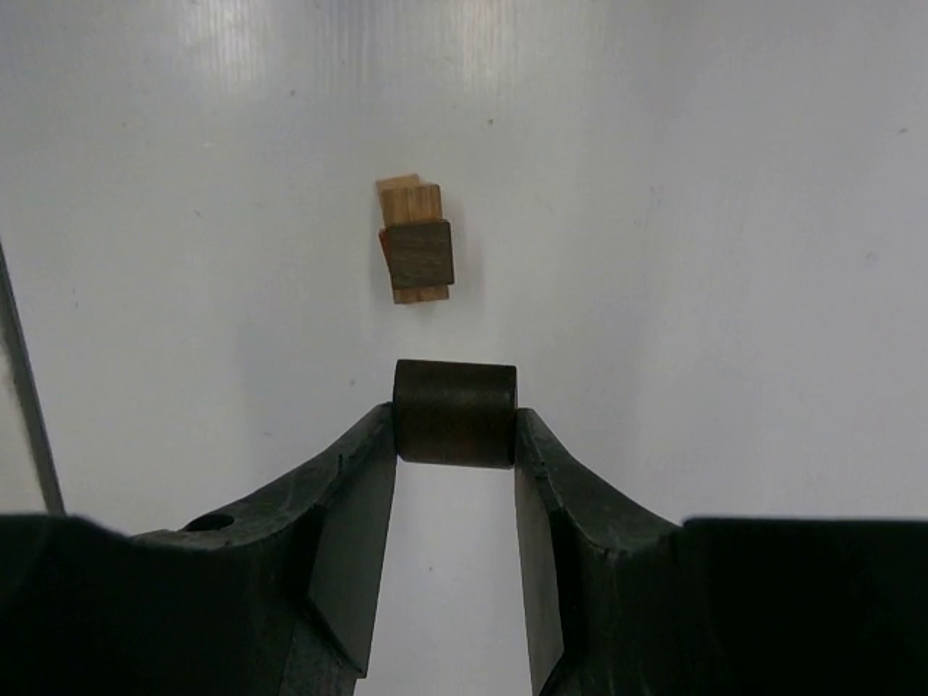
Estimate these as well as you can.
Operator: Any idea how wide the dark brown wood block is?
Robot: It's about 3.0 centimetres across.
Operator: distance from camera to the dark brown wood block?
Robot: Maybe 13.9 centimetres.
